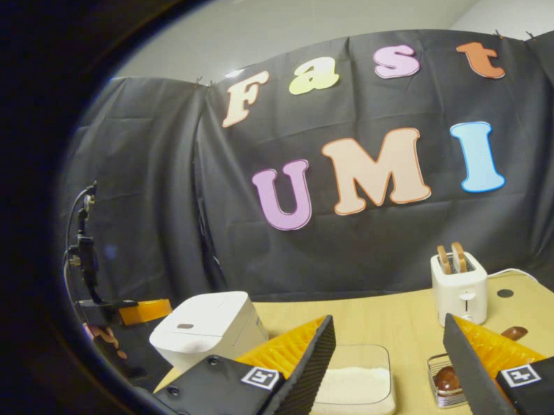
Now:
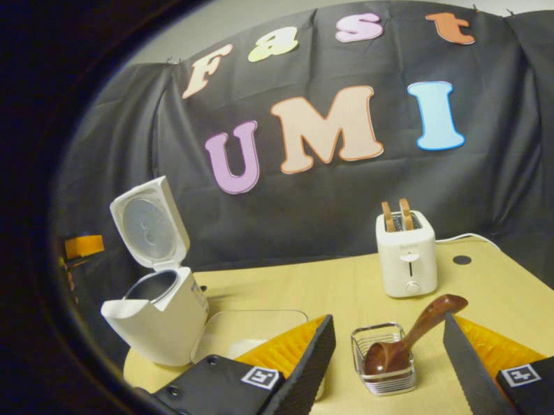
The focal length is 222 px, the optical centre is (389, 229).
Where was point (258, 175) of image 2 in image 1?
[310, 214]
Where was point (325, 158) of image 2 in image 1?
[377, 201]
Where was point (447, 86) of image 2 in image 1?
[486, 126]
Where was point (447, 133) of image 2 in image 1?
[489, 175]
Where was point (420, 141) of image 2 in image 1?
[465, 184]
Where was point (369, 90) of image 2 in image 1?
[415, 132]
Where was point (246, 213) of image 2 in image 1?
[296, 249]
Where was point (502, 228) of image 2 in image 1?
[538, 261]
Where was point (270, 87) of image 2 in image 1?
[317, 125]
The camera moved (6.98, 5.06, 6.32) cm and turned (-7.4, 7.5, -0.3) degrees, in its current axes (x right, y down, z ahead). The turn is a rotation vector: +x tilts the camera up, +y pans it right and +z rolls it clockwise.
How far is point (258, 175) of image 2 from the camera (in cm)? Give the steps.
Same point in image 1: (310, 214)
Lens distortion: too large to triangulate
Depth by eye ~ 65.7 cm
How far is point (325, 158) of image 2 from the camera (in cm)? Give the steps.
Same point in image 1: (377, 201)
Lens distortion: too large to triangulate
Depth by eye ~ 68.0 cm
